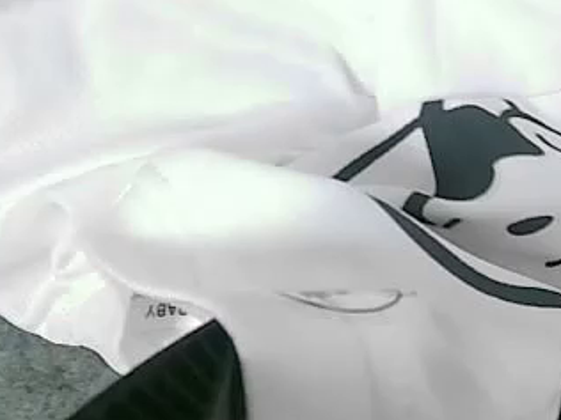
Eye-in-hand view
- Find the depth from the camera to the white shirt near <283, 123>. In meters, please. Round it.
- Looks like 0.20 m.
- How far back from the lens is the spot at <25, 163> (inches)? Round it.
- About 8 in.
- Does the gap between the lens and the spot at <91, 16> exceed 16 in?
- no
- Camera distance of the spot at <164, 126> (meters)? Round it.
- The depth is 0.20 m.
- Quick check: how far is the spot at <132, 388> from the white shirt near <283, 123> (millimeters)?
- I'd say 106 mm.
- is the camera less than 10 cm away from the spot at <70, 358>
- no
